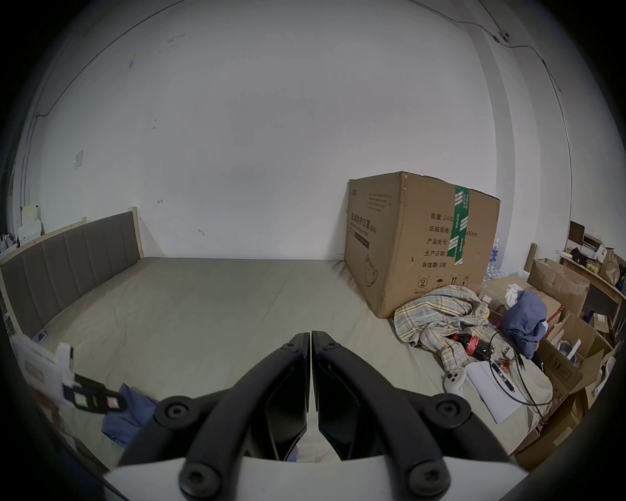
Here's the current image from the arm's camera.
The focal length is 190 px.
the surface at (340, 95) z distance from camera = 89 centimeters.
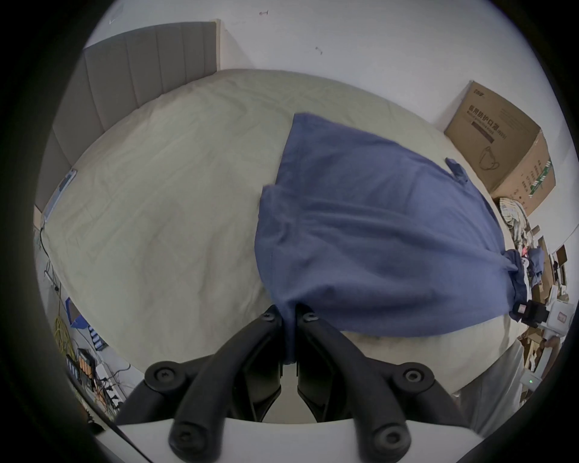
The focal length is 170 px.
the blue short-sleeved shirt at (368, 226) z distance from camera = 17 centimeters.
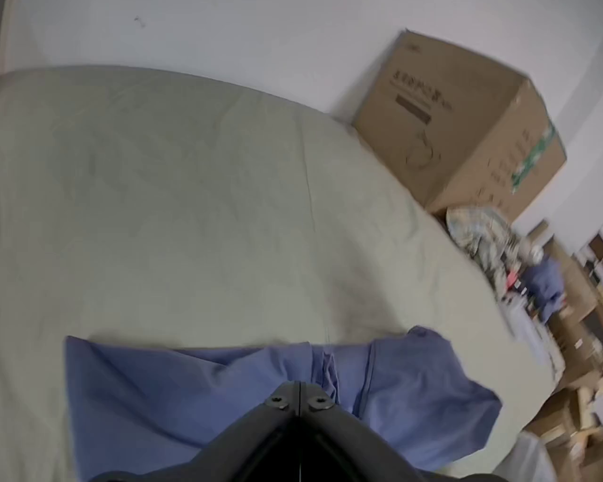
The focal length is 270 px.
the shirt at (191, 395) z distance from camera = 16 centimeters.
